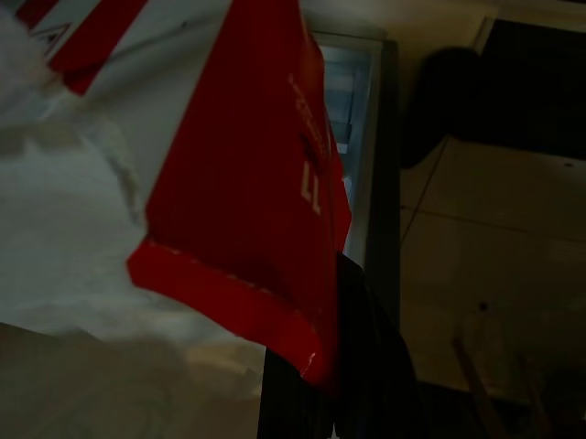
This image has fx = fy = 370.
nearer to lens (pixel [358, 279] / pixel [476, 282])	pixel [358, 279]
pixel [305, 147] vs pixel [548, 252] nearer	pixel [305, 147]
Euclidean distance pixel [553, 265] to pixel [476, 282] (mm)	161
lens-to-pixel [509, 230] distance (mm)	794
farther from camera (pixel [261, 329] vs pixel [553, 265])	pixel [553, 265]
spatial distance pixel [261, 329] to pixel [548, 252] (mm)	924
